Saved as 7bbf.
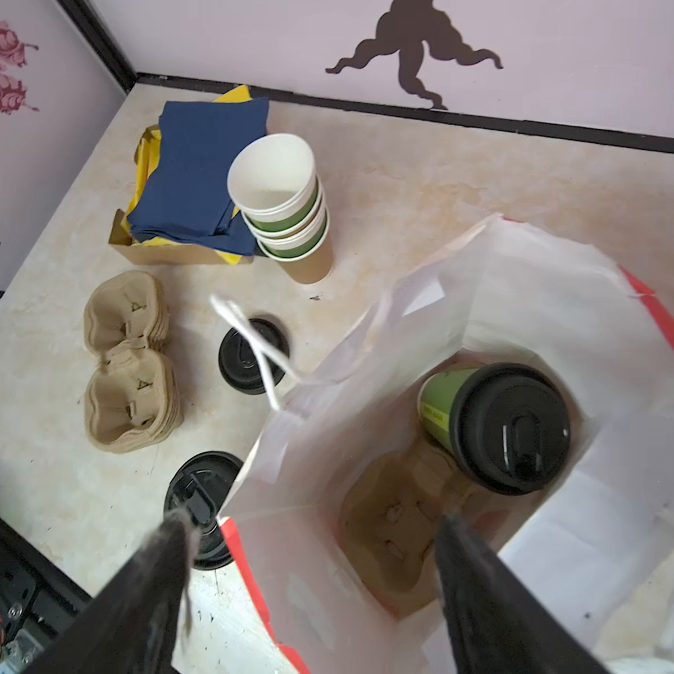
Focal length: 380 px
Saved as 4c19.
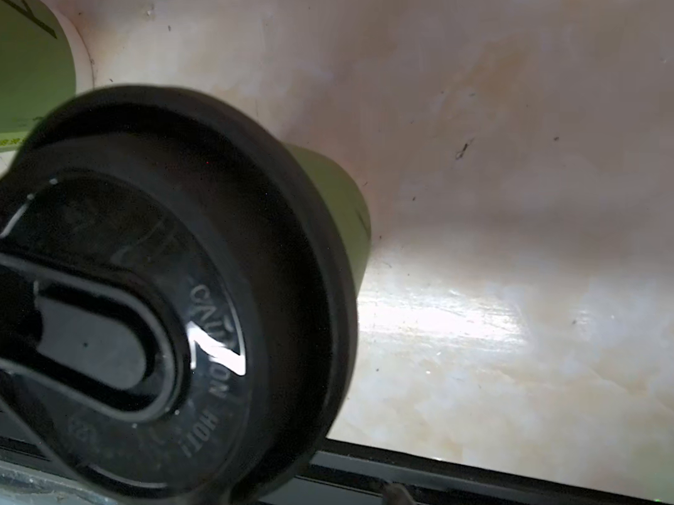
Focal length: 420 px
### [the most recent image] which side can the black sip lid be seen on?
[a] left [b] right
[a] left

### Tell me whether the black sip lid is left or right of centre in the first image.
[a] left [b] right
[b] right

